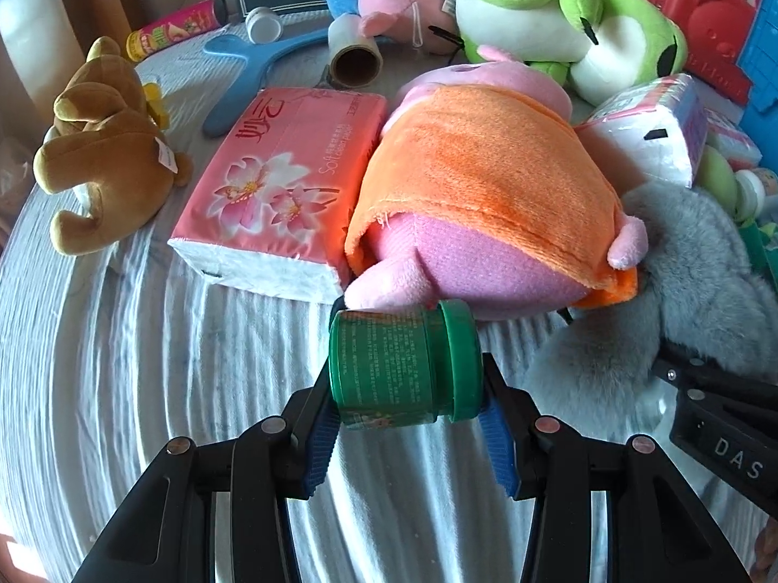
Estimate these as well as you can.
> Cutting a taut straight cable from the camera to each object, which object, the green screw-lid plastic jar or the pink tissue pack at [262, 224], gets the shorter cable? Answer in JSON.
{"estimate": "the green screw-lid plastic jar"}
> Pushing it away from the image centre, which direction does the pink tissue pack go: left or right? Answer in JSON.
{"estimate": "left"}
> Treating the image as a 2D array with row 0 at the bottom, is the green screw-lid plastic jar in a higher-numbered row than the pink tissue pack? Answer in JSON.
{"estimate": "no"}
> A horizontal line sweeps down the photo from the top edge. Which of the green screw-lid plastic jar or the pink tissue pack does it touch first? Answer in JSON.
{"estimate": "the pink tissue pack"}
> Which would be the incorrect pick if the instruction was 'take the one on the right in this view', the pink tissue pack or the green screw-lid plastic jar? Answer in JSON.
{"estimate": "the pink tissue pack"}
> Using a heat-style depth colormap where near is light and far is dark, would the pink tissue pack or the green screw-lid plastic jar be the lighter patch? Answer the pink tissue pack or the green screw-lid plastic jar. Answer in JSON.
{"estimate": "the green screw-lid plastic jar"}
